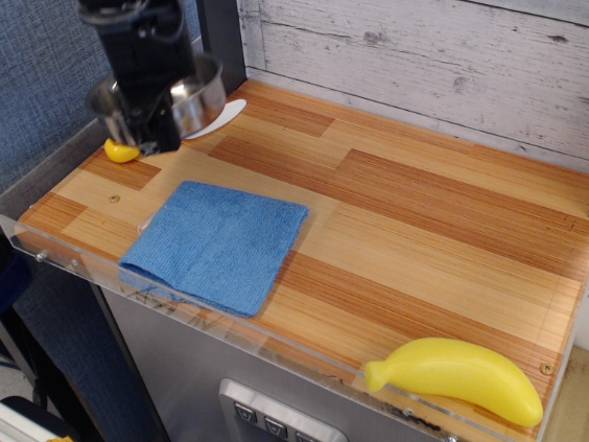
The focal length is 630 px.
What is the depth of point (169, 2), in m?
0.35
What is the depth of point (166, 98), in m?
0.39
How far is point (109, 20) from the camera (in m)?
0.34
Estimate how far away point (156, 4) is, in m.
0.35
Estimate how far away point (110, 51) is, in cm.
35.8
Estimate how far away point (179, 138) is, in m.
0.41
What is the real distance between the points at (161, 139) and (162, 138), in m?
0.001
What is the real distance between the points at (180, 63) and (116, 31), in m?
0.04
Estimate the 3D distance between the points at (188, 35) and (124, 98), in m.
0.05
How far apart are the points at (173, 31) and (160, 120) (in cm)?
6.0
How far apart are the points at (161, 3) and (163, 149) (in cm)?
10.6
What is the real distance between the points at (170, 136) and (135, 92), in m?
0.05
